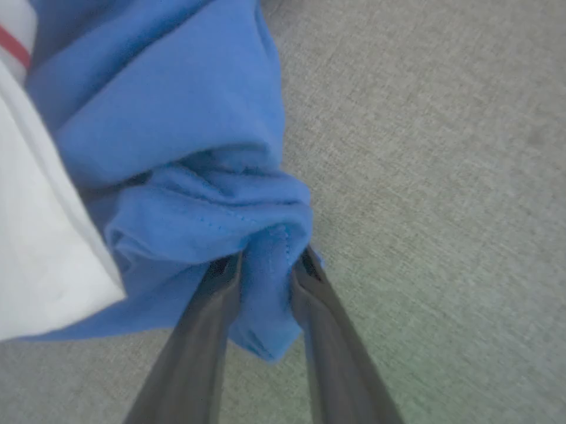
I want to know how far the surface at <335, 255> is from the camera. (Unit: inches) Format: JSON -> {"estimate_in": 4.0}
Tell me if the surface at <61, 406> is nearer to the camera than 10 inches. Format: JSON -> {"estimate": true}
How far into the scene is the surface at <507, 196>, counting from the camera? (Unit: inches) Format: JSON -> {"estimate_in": 4.1}
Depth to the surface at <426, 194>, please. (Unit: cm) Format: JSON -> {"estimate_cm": 10.4}
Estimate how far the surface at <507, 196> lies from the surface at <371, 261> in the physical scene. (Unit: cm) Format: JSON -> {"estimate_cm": 5.1}
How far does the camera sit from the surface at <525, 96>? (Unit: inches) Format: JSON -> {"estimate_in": 4.4}
